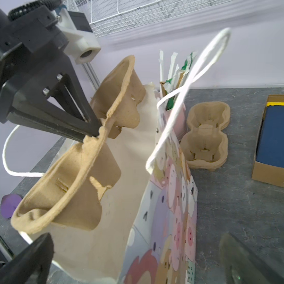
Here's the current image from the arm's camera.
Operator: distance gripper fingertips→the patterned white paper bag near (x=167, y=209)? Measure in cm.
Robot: ~10.4 centimeters
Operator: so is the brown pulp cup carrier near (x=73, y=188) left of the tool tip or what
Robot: yes
